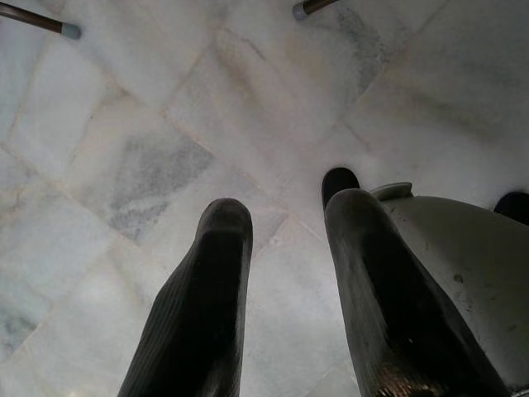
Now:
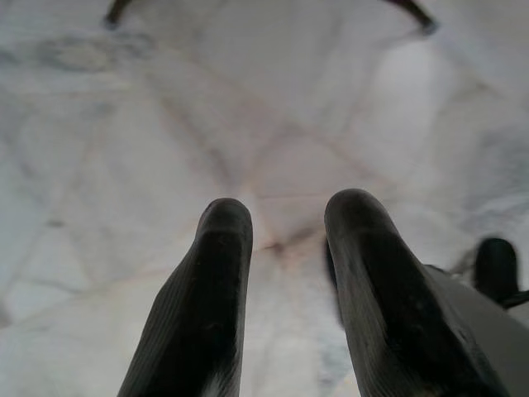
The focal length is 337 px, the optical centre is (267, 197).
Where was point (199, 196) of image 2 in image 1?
hidden
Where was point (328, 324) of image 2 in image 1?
[338, 338]
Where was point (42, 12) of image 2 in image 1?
out of view
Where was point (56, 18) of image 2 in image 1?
out of view
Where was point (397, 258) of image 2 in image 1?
on the gripper
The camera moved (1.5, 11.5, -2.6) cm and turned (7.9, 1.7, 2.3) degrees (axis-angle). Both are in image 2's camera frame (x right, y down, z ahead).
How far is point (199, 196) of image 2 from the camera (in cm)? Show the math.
In image 1: hidden, so can't triangulate
Depth by eye ≈ 65.9 cm
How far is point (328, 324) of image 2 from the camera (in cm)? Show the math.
In image 1: (338, 338)
Lens distortion: small
Without the rotation = (338, 338) rotated by (-7.9, -1.7, -2.3) degrees = (339, 392)
Disparity in y = 392 − 324 = 68 px
Pixels from centre = 392 − 197 = 195 px
Depth = (focal length × move down − pixels from centre × move ahead) ÷ disparity = (337 × 11.5 − 195 × (-2.6)) ÷ 68 = (3875.5 − (-507)) ÷ 68 = 4382.5 ÷ 68 = 64.4 cm
